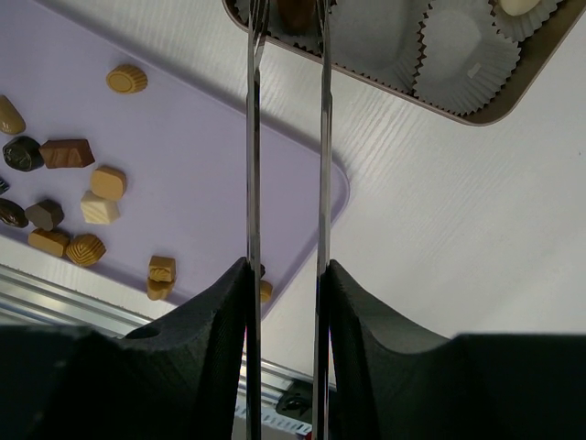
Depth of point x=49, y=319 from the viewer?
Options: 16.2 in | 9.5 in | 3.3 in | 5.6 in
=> 16.2 in
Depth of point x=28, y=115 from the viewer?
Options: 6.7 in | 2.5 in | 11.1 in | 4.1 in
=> 11.1 in
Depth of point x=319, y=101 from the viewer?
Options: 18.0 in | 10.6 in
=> 10.6 in
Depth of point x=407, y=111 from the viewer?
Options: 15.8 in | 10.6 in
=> 10.6 in
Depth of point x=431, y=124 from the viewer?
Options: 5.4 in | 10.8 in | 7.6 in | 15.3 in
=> 10.8 in
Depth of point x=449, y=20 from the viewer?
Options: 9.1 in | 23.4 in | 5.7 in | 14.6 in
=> 9.1 in
